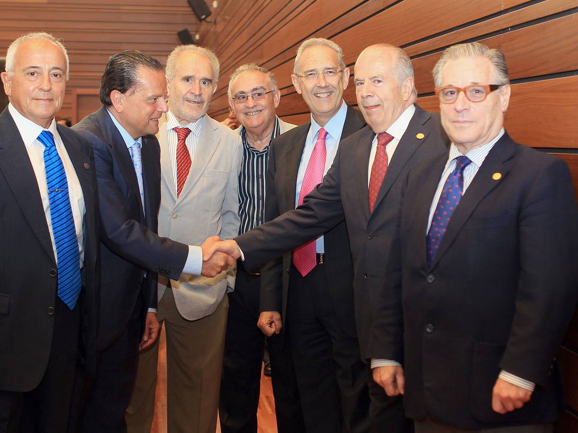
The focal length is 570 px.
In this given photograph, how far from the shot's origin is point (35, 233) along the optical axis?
6.04ft

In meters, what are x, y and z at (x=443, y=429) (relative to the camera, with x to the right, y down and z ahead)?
(0.44, 0.60, 1.64)

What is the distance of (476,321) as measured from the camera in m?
1.51

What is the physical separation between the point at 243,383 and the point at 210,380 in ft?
0.52

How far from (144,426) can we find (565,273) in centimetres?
217

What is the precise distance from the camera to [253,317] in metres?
2.81

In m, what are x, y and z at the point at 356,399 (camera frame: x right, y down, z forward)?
(0.27, 0.73, 2.30)

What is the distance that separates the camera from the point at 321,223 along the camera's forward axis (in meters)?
2.34

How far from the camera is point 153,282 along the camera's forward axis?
2.55 meters

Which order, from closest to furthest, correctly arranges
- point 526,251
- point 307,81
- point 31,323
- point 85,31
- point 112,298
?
1. point 526,251
2. point 31,323
3. point 112,298
4. point 307,81
5. point 85,31

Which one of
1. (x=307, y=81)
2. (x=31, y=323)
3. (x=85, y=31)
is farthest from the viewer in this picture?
(x=85, y=31)

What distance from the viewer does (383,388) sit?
77.5 inches

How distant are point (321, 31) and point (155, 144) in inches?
65.2

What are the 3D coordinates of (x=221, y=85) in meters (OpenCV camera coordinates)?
(-0.95, -1.85, 8.08)

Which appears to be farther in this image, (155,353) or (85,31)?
(85,31)

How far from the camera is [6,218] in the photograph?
1807 mm

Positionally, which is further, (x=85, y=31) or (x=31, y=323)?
(x=85, y=31)

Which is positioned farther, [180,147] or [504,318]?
[180,147]

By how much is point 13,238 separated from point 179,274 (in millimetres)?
787

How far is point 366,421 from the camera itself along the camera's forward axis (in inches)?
90.4

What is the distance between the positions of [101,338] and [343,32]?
7.29 feet

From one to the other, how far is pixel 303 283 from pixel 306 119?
6.21 ft

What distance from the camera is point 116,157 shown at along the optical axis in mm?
2326
